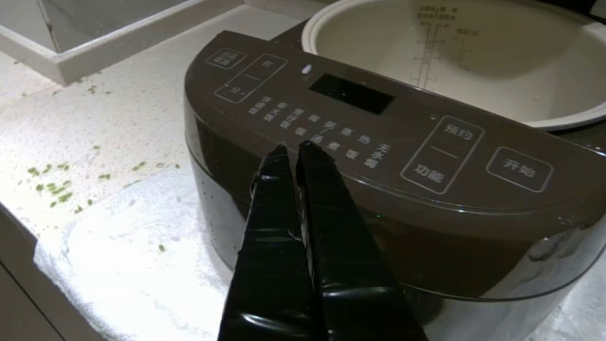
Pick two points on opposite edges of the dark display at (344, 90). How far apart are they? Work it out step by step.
Physical size ≈ 4.0 cm
Opposite edges: (316, 80), (387, 106)
Size in the image = sqrt((387 - 316)^2 + (106 - 80)^2) = 76 px
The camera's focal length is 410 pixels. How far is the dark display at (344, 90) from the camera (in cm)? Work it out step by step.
Distance = focal length * physical size / size in the image = 410 * 4.0 / 76 = 21.6 cm
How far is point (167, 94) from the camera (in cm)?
57.6
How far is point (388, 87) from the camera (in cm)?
20.4
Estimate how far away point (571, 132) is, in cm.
22.6
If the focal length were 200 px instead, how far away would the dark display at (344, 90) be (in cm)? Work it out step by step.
Distance = focal length * physical size / size in the image = 200 * 4.0 / 76 = 10.5 cm
